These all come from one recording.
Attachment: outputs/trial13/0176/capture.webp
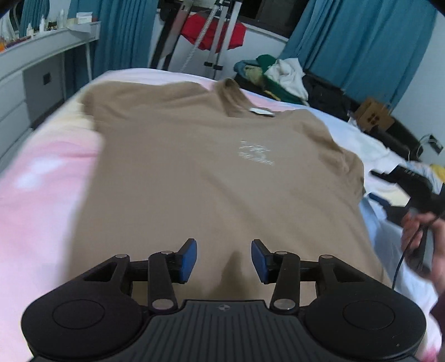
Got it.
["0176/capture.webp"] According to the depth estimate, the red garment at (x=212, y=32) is 95 centimetres from the camera.
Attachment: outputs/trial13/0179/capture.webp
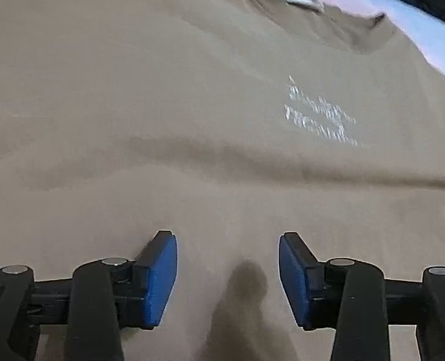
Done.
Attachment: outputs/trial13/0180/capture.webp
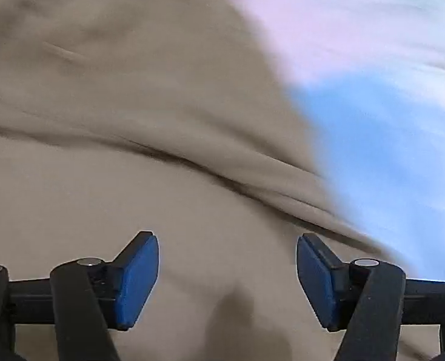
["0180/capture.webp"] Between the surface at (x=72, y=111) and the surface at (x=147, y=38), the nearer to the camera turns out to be the surface at (x=72, y=111).
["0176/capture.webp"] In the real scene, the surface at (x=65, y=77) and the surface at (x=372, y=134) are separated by 248 centimetres, point to point.
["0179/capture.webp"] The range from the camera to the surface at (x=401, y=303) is 10 centimetres.
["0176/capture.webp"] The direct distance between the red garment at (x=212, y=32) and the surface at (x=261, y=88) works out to 49 centimetres.
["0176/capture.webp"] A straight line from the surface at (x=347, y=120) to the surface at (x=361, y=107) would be 43 centimetres long.
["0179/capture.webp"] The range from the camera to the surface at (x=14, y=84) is 20 centimetres.
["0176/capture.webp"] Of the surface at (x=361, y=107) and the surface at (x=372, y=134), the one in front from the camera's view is the surface at (x=372, y=134).
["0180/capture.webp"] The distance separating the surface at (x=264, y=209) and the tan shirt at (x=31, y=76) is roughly 16 centimetres.
